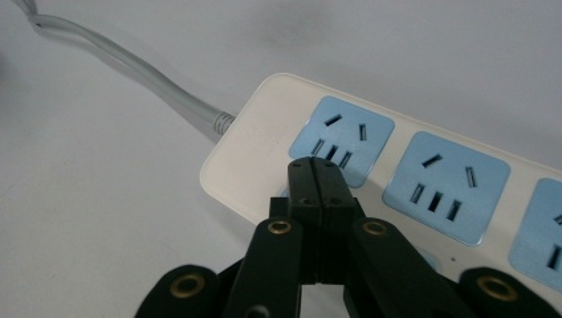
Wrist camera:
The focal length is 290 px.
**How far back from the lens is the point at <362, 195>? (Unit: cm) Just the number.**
10.8

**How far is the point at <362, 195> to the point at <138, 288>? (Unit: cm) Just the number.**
12.0

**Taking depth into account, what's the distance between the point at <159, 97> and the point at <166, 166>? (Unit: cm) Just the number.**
5.5

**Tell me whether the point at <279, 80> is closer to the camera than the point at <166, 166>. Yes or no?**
Yes

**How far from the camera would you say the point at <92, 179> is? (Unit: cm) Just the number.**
18.1

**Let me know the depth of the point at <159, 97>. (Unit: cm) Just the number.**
19.5

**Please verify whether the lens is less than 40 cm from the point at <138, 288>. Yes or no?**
Yes

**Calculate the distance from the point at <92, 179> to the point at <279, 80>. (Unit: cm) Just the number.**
13.5

